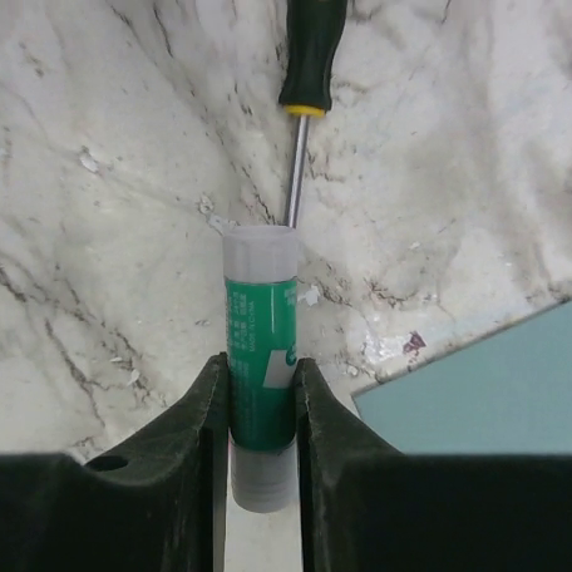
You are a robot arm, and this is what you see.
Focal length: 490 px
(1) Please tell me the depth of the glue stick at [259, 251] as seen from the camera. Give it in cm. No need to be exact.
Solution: Close to 12cm.
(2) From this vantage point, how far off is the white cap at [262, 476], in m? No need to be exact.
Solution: That's 0.13m.
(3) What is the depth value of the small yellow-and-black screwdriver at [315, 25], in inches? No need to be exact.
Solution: About 6in.
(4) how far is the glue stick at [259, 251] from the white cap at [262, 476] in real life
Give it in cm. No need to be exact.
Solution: They're about 6cm apart.
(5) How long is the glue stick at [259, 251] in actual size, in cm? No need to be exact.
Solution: 8cm.
